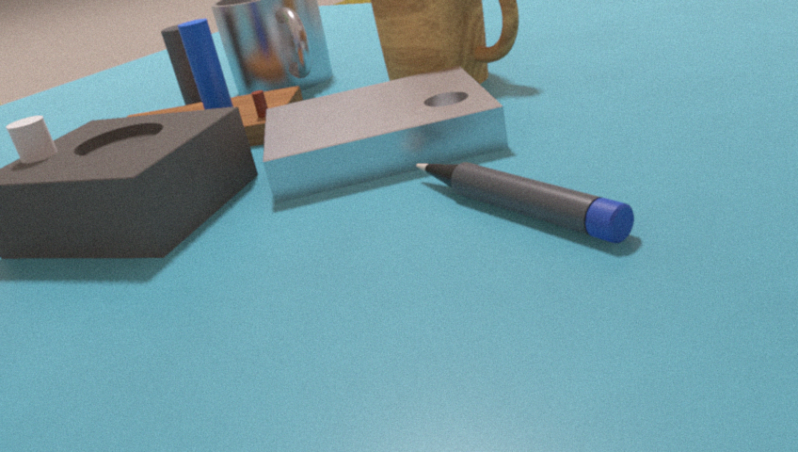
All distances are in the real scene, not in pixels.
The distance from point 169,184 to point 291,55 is 8.9 inches.
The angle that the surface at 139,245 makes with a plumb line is 0 deg.
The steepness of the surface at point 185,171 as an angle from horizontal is 90 deg.
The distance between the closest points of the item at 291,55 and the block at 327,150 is 3.1 inches.
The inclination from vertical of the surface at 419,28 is 2 deg.
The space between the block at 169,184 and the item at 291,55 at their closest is 4.9 inches.
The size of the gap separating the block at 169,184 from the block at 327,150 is 0.4 inches.
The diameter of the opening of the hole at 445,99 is 0.9 inches.
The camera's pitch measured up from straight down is 64 deg.
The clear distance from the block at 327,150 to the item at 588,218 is 0.5 inches.
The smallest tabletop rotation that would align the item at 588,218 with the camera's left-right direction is 52 deg.
